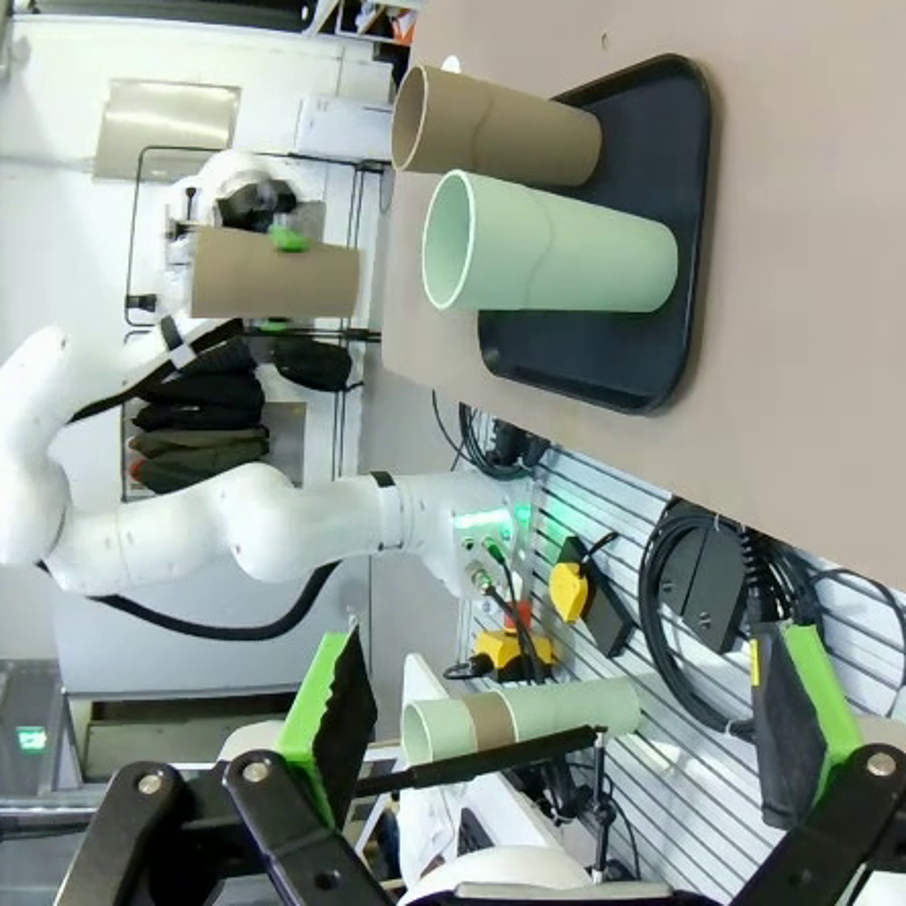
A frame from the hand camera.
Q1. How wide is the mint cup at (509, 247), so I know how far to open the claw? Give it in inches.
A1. About 2.9in across.

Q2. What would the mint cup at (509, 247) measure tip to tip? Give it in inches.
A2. Looks like 6.8in.

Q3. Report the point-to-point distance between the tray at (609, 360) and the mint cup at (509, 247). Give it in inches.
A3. Straight line: 6.8in.

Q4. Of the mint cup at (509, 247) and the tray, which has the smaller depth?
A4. The mint cup is closest.

